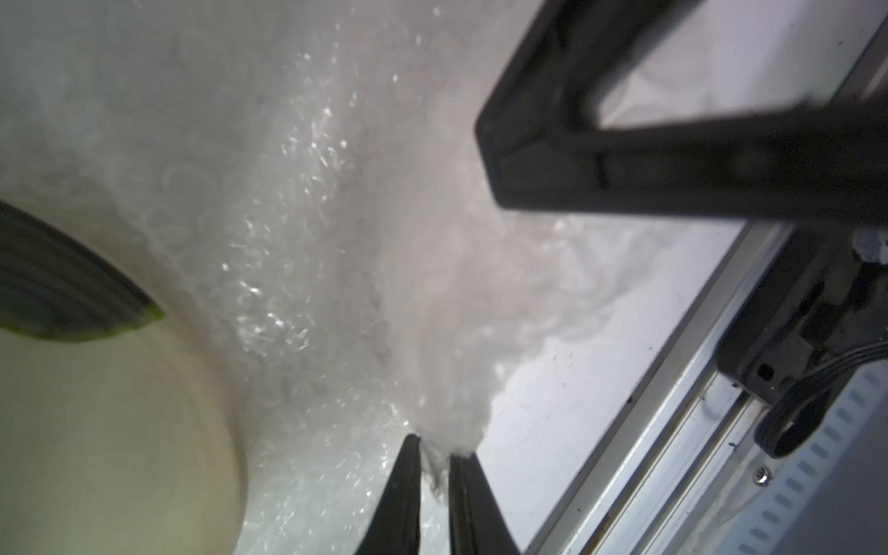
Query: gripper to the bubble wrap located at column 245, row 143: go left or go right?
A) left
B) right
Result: A) left
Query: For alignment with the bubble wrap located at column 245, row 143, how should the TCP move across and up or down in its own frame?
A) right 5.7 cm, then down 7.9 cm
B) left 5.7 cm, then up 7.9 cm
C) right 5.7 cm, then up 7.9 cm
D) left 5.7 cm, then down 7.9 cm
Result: B) left 5.7 cm, then up 7.9 cm
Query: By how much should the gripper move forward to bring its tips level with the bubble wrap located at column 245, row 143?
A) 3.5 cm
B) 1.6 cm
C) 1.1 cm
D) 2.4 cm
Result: A) 3.5 cm
